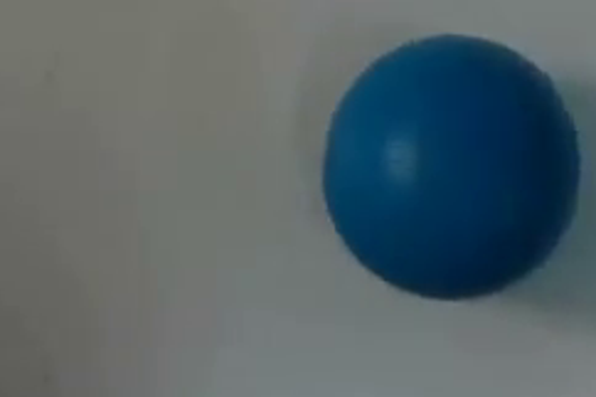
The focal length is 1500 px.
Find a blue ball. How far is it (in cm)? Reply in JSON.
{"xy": [454, 166], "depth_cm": 23.8}
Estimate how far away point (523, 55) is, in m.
0.28
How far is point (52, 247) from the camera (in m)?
0.28
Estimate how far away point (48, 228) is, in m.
0.28
